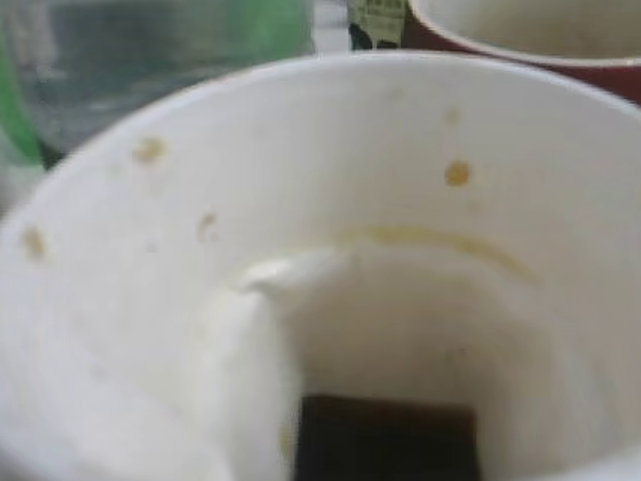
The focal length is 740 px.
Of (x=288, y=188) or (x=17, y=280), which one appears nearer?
(x=17, y=280)

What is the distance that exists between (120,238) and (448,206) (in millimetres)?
43

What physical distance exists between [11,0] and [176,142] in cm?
6.0

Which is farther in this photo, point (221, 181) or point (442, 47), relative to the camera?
point (442, 47)

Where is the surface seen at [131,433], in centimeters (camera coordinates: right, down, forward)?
(-2.0, 2.0, 8.1)

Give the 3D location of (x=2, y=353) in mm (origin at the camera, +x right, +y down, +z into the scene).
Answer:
(-28, 10, 68)

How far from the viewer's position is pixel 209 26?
0.414 ft

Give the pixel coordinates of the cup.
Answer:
[386,319]

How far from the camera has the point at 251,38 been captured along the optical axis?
0.427 feet

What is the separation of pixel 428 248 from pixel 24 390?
55 millimetres

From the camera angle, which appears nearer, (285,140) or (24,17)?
(285,140)

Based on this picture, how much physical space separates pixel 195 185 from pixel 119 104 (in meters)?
0.047

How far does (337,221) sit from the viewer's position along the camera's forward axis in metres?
0.104

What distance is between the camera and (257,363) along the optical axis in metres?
0.104

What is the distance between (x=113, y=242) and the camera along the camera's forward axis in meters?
0.085

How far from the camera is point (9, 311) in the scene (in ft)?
0.234

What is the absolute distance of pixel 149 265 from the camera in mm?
89

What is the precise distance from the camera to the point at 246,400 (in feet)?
0.335
